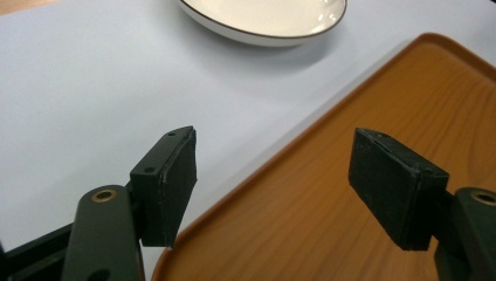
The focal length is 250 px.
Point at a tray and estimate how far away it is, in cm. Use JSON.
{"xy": [291, 230], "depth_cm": 15.5}
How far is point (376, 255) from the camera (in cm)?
15.6
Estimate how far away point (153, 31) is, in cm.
22.5
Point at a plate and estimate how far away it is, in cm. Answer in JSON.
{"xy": [262, 22], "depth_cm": 25.5}
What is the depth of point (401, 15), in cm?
32.1
